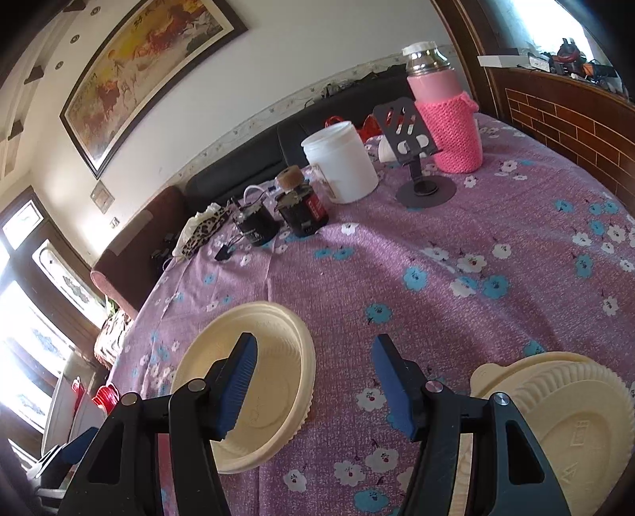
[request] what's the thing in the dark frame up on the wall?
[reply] a painting
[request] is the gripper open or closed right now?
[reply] wide open
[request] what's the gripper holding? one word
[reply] nothing
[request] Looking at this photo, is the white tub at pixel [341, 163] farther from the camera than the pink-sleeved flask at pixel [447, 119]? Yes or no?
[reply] Yes
